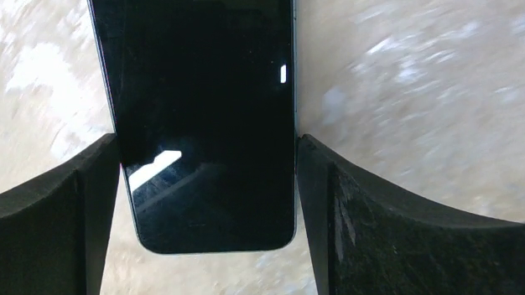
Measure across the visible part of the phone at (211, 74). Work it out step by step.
Physical span ~ 7.0 cm
Opposite edges: (104, 76), (294, 73)
Span in pixels = sqrt((294 - 104)**2 + (76 - 73)**2) = 190 px
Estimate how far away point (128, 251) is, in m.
0.192
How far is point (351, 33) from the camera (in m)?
0.132
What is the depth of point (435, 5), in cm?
12.4
